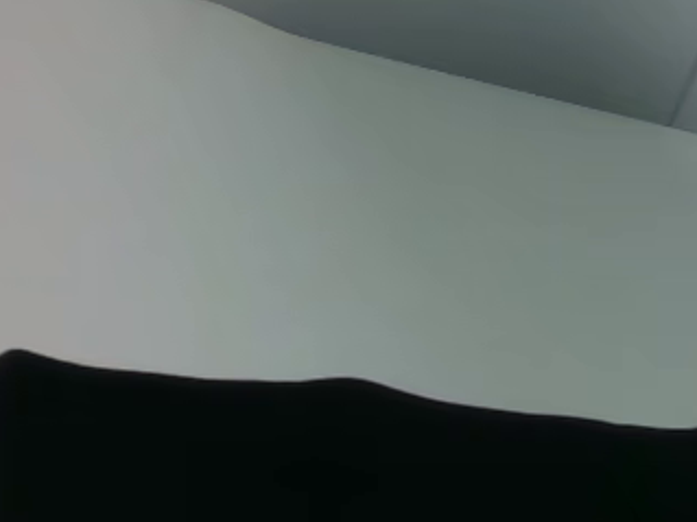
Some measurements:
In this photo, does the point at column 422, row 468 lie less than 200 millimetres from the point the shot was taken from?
nope
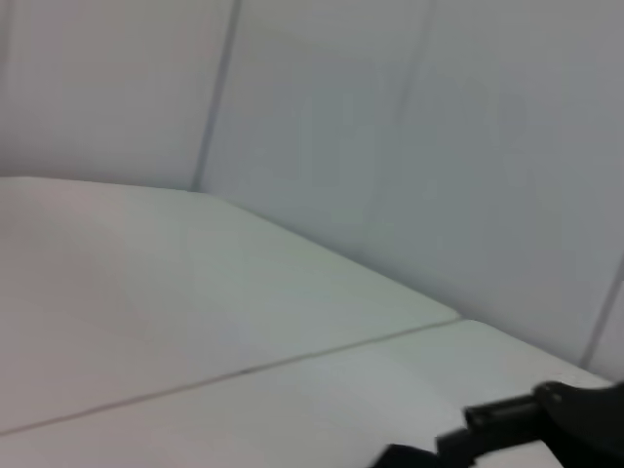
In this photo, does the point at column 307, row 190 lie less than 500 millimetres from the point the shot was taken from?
nope
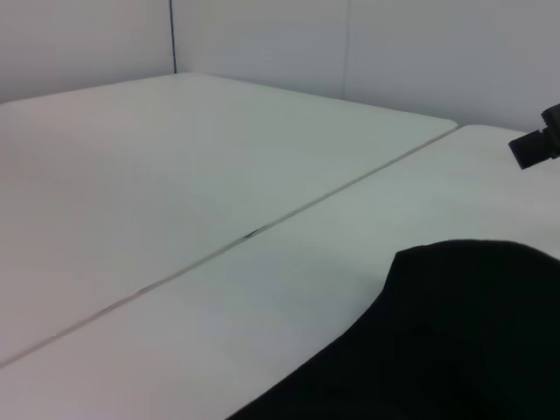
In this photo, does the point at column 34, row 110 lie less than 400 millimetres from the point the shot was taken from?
nope
